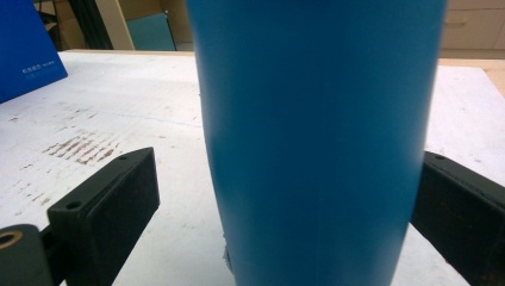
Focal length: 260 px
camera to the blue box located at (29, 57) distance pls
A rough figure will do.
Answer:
About 0.37 meters
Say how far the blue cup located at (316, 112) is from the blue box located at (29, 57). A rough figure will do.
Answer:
About 0.48 meters
